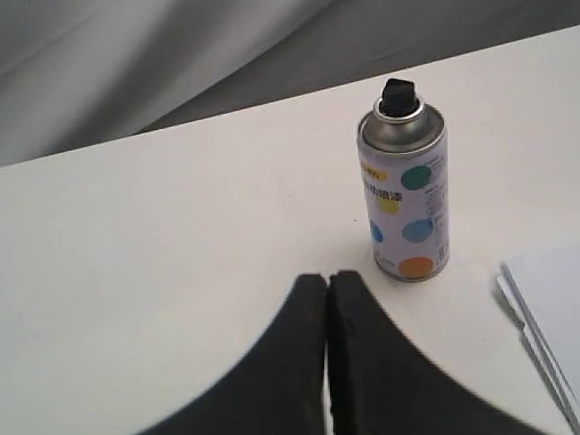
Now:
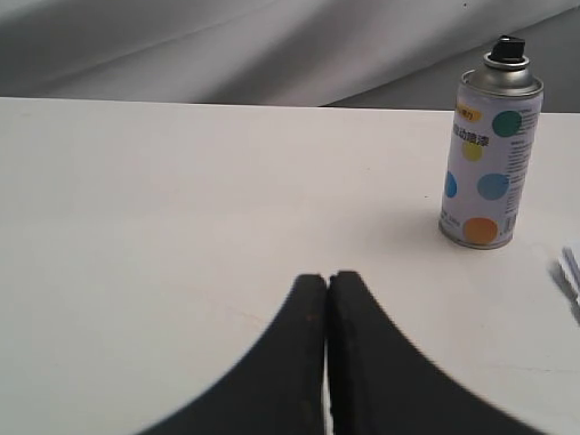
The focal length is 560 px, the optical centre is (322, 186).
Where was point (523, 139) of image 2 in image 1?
[436, 184]
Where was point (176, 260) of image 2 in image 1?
[115, 395]
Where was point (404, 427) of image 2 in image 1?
on the gripper
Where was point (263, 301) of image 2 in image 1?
hidden
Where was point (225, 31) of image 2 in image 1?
[90, 33]
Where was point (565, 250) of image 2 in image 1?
[503, 267]
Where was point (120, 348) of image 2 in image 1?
out of view
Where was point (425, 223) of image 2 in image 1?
[360, 260]
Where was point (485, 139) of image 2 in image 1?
[398, 195]
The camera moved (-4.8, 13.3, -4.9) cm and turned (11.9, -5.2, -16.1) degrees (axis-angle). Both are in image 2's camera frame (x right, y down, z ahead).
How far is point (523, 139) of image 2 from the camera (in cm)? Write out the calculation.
Match in image 1: (436, 184)
Lens distortion: small
Without the rotation = (436, 184) rotated by (-11.9, 5.2, 16.1) degrees = (473, 343)
Disparity in y = 343 - 139 = 204 px
Pixels from centre = 343 - 186 = 157 px
Depth = (focal length * move down - pixels from centre * move ahead) / disparity = (560 * 13.3 - 157 * (-4.9)) / 204 = (7448 - (-769.3)) / 204 = 8217.3 / 204 = 40.3 cm
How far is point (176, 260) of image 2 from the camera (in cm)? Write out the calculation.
Match in image 1: (115, 395)
Lens distortion: small
Without the rotation = (115, 395) rotated by (-11.9, 5.2, 16.1) degrees = (86, 463)
Disparity in y = 463 - 260 = 203 px
Pixels from centre = 463 - 186 = 277 px
Depth = (focal length * move down - pixels from centre * move ahead) / disparity = (560 * 13.3 - 277 * (-4.9)) / 203 = (7448 - (-1357.3)) / 203 = 8805.3 / 203 = 43.4 cm
